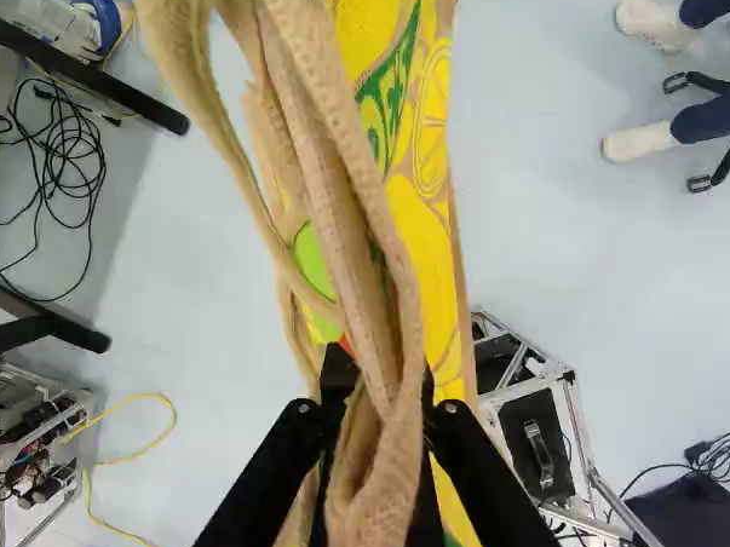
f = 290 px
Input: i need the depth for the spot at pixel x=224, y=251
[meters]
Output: 1.098 m
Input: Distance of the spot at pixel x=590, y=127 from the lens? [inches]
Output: 39.8 in
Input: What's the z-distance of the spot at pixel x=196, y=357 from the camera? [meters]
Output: 1.162 m
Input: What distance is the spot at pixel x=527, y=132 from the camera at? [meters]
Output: 1.018 m
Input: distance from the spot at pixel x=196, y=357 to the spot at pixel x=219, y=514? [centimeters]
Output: 127.3 cm
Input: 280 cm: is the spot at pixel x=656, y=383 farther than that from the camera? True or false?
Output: False
